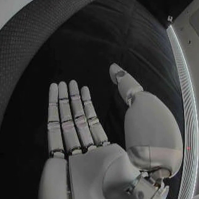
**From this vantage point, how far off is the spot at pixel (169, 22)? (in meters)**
It's 1.645 meters away.

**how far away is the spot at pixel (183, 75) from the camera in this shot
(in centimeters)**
It's roughly 111.7 centimeters from the lens.

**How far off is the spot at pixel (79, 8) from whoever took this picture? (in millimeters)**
335 millimeters or so.

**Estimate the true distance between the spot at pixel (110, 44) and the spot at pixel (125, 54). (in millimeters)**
Approximately 172 millimeters.

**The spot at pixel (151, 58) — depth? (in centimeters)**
I'd say 91.3 centimeters.

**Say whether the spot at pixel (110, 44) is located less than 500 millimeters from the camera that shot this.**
nope

